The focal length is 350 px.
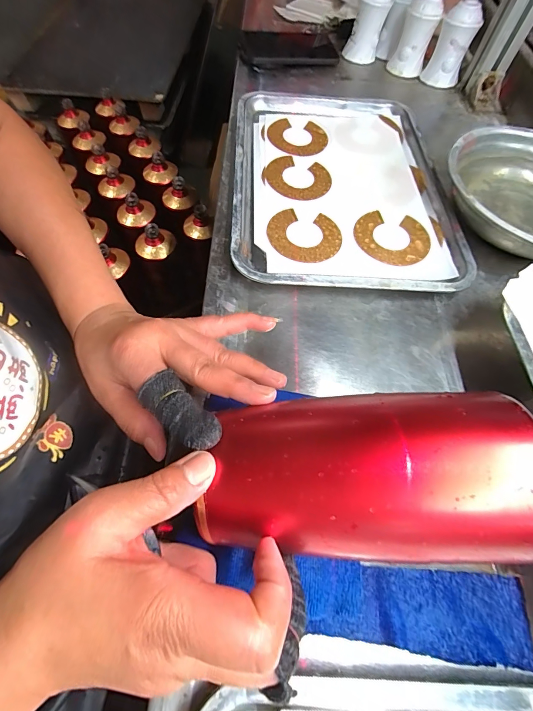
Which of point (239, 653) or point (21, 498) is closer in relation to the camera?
point (239, 653)

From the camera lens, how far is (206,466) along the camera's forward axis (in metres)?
0.182

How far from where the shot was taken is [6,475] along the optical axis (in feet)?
0.670

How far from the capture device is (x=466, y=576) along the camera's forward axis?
0.273 m

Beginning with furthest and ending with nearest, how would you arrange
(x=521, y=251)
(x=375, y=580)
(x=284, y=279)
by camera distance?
1. (x=521, y=251)
2. (x=284, y=279)
3. (x=375, y=580)

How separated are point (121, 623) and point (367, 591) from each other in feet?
0.585

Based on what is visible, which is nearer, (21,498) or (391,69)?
(21,498)

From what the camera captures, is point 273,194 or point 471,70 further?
point 471,70

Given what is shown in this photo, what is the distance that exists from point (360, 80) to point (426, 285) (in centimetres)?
45.4

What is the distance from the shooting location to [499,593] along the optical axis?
27.2 cm

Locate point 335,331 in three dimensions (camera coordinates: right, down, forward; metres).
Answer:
(0.066, -0.026, 0.345)

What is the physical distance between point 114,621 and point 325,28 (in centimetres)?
89.2

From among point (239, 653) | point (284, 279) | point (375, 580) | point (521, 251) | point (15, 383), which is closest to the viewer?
point (239, 653)

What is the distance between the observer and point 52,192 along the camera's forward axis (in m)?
0.278

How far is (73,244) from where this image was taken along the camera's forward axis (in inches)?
10.86

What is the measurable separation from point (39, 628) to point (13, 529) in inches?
2.29

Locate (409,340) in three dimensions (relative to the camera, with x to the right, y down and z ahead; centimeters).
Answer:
(13.8, -1.9, 35.2)

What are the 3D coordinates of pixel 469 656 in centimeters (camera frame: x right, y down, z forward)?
(12.8, 18.8, 25.7)

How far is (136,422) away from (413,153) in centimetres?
50.0

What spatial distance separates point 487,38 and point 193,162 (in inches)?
42.93

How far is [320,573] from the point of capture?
219 mm

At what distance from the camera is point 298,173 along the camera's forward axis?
0.434 metres

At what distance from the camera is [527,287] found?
0.322m
